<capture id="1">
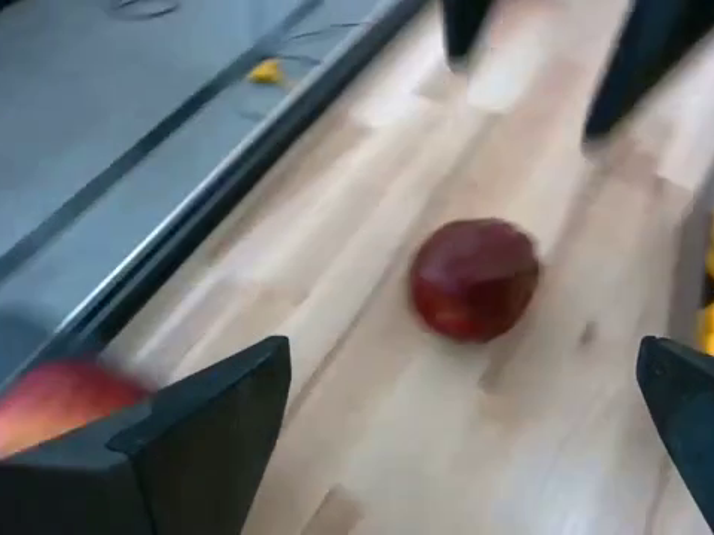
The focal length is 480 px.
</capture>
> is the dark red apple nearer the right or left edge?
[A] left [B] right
B
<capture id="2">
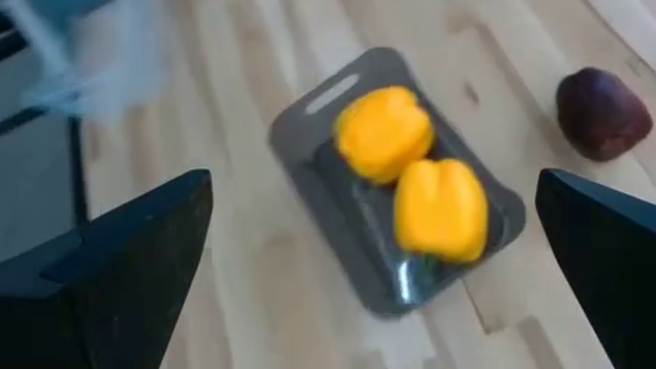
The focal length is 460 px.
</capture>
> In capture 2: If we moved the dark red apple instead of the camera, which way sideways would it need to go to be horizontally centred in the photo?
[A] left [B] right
A
